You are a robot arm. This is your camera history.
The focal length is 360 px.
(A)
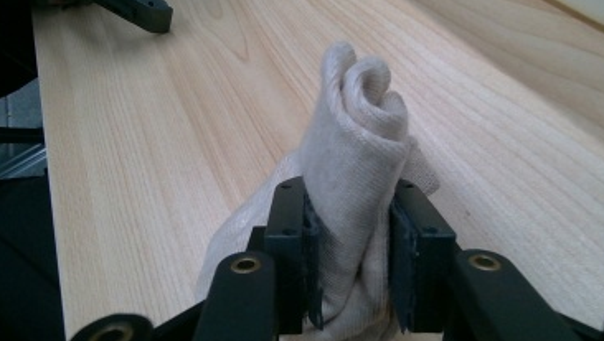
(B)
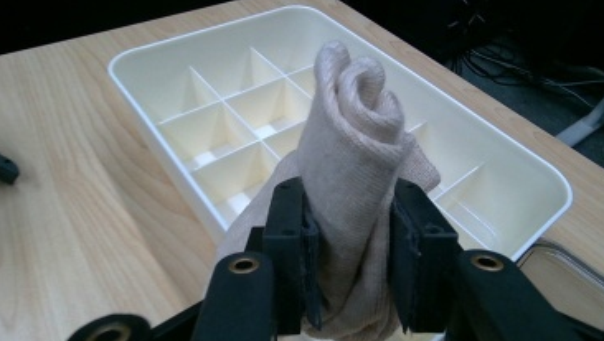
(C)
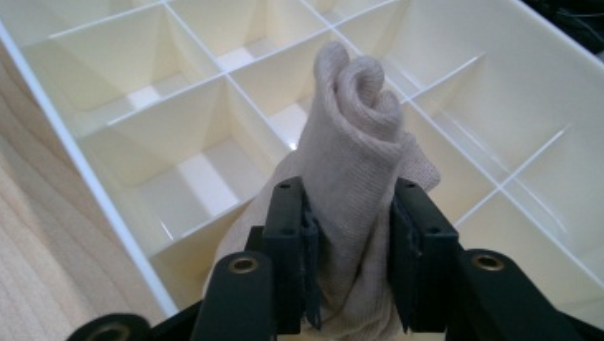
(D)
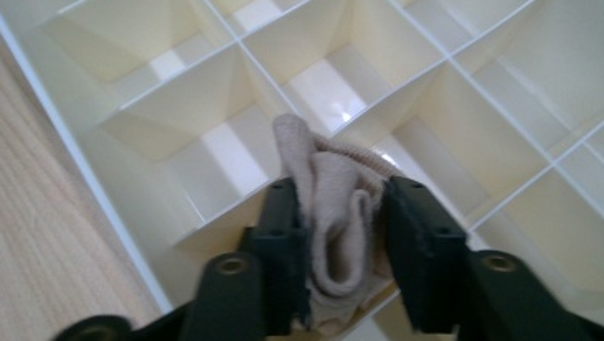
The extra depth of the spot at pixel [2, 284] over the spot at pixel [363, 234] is 7.7cm.
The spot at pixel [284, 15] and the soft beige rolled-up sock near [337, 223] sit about 10.1cm from each other.
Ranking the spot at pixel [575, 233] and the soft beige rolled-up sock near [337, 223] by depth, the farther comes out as the spot at pixel [575, 233].
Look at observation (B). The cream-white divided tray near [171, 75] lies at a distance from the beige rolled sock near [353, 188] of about 28.3cm.
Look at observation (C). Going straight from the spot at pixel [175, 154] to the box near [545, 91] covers 18.8cm.
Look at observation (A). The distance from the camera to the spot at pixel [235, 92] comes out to 19.1cm.
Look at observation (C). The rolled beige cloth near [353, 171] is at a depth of 7.9cm.
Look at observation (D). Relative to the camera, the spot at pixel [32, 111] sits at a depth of 19.9cm.
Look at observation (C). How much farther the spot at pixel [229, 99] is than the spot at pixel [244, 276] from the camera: 11.0cm.
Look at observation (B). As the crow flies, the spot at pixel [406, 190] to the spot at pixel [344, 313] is 3.6cm.
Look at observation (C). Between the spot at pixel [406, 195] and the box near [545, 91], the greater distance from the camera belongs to the box near [545, 91].
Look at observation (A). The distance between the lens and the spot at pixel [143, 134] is 19.6cm.
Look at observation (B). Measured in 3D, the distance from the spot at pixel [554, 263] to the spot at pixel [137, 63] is 36.3cm.
